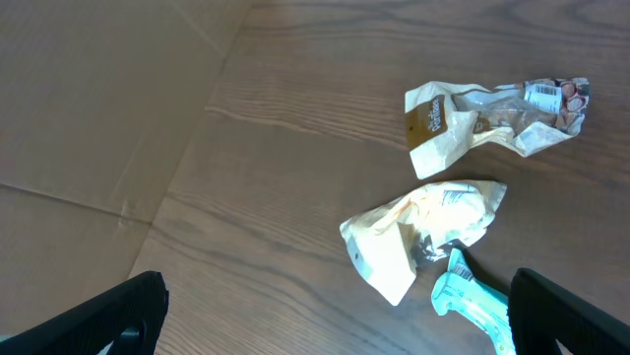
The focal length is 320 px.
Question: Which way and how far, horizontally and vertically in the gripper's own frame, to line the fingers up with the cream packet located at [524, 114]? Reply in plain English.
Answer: The gripper should go 24.7 cm to the right and 2.7 cm down.

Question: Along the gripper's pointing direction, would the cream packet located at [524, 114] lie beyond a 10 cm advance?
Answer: Yep.

